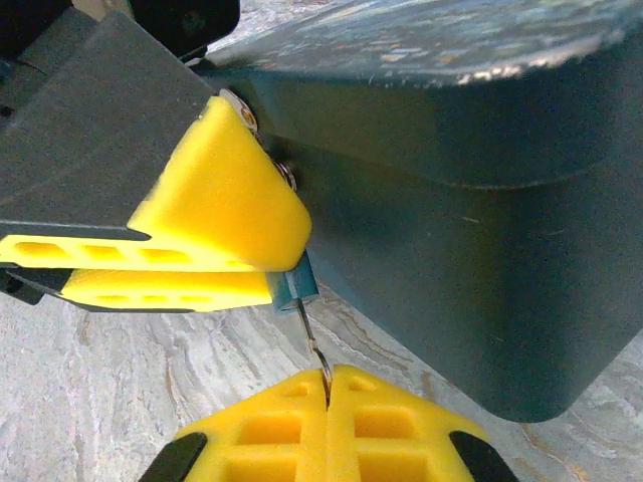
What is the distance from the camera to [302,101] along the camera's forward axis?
2.86 inches

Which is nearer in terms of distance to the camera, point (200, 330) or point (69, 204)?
point (69, 204)

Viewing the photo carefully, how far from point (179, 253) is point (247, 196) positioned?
0.056 ft

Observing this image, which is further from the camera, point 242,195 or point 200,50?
point 200,50

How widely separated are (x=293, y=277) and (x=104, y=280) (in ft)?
0.186

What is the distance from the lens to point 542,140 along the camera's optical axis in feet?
0.155

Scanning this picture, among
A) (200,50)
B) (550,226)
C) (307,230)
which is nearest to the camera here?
(550,226)

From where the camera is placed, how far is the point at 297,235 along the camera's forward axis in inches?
3.52

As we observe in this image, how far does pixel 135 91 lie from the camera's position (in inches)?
2.73

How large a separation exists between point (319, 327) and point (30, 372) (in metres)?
0.207

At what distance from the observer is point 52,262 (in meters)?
0.076

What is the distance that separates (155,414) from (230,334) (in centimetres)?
5.2

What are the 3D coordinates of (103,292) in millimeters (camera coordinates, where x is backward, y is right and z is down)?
(-109, -61, 15)

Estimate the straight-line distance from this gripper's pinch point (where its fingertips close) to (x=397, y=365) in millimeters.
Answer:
70

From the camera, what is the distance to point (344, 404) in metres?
0.074

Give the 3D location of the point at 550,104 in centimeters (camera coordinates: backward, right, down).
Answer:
(-4.5, 2.6, -1.6)

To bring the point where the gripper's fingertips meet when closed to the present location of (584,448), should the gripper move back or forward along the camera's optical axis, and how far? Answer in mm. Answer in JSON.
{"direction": "forward", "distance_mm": 23}

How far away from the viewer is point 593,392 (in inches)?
4.90

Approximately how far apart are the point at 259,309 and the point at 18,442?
16.0cm

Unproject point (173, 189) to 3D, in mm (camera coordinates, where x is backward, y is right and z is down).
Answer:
(-67, -26, -9)

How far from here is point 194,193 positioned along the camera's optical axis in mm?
69

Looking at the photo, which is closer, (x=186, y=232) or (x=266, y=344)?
(x=186, y=232)

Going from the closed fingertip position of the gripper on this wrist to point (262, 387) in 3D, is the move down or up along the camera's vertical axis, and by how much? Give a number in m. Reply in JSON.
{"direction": "down", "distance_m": 0.031}

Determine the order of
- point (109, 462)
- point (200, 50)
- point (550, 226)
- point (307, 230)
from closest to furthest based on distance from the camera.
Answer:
point (550, 226), point (307, 230), point (200, 50), point (109, 462)

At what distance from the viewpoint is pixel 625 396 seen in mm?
120

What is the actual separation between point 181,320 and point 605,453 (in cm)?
19.8

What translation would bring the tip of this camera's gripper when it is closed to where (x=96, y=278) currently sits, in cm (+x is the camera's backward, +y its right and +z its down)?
(-1.5, -6.4, -2.5)
